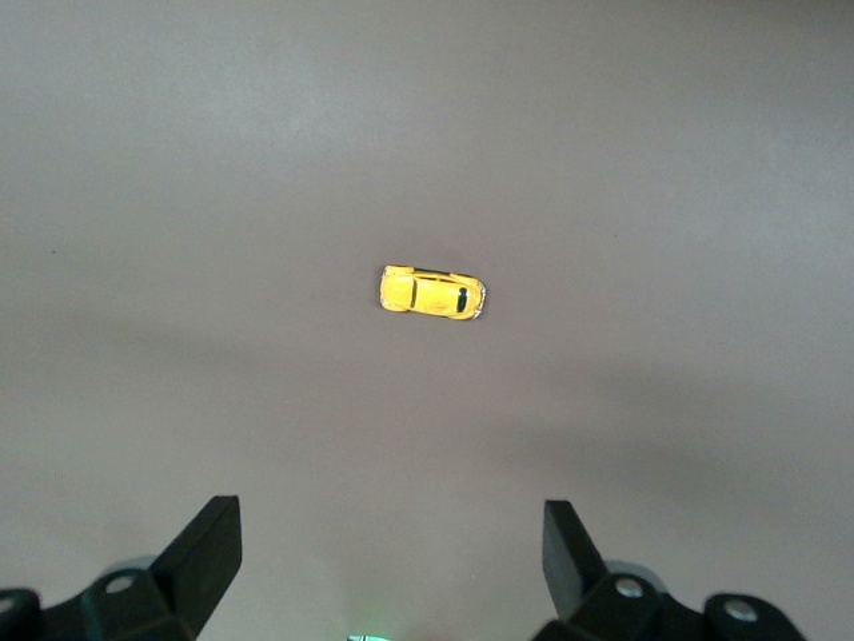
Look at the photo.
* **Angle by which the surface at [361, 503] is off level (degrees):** 0
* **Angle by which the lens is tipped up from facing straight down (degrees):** 13
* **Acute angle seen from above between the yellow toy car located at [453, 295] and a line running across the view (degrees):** 6
